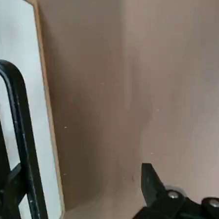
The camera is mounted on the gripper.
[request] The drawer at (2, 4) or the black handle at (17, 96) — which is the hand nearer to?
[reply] The black handle
